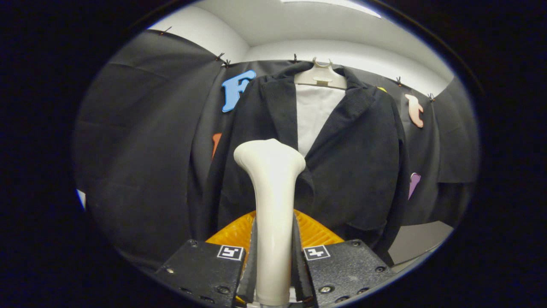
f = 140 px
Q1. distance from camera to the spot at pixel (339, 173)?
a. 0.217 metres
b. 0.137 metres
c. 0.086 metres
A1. a

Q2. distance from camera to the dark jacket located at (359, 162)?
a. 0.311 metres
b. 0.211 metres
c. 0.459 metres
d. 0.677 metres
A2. b

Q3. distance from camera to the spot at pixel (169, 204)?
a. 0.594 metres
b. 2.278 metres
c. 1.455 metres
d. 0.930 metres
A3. a

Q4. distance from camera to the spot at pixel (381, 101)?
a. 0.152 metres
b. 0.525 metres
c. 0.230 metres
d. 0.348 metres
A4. c

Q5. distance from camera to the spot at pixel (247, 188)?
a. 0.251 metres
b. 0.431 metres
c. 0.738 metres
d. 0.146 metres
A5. a

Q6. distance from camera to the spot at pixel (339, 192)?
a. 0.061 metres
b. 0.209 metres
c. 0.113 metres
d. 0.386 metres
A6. b

